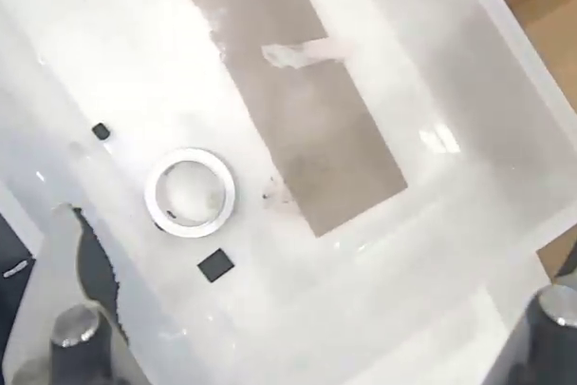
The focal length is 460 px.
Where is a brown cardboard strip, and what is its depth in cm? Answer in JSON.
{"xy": [309, 114], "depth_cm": 25.8}
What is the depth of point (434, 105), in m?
0.26
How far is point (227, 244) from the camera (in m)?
0.26
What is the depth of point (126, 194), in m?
0.26
